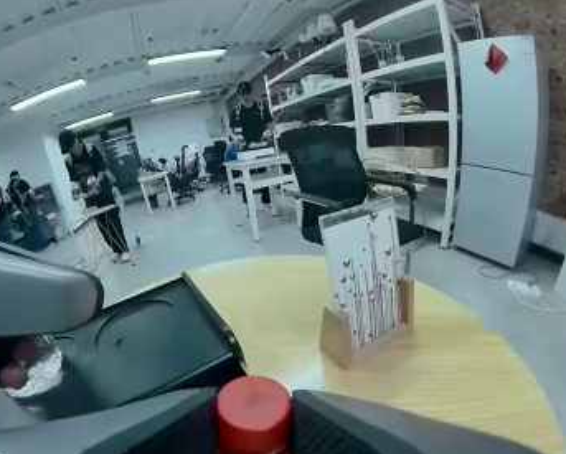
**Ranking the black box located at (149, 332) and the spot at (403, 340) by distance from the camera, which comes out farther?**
the spot at (403, 340)

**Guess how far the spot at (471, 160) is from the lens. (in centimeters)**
156.4 centimeters

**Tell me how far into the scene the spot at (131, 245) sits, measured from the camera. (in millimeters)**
3057 millimeters

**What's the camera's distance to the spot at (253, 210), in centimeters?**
239.5 centimeters

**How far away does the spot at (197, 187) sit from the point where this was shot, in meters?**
5.560 meters

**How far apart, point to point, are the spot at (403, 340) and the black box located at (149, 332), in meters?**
0.257 meters

